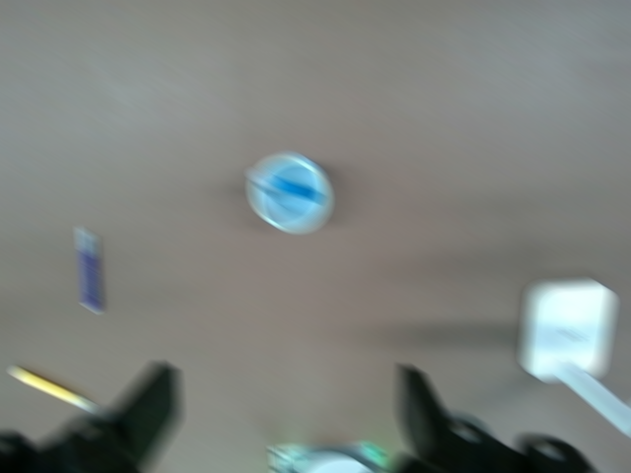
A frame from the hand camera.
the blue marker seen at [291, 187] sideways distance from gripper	2.1 centimeters to the left
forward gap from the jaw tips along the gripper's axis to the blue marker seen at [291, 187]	35.0 centimeters
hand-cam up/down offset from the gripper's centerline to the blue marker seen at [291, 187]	8.6 centimeters up
